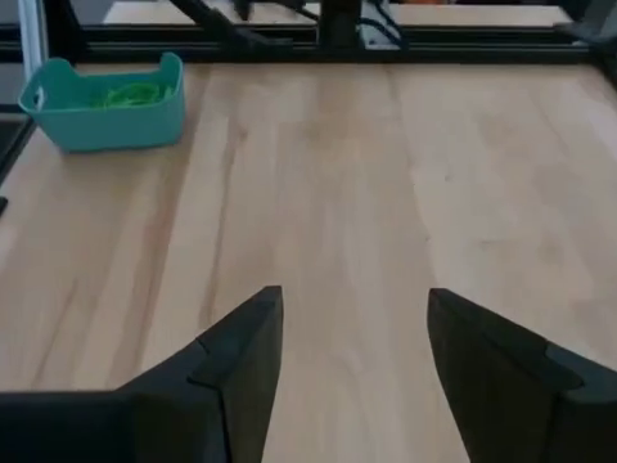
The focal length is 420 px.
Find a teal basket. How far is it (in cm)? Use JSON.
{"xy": [89, 122], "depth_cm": 40.7}
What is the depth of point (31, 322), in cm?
32.3
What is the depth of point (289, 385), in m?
0.298
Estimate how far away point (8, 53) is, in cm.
54.3
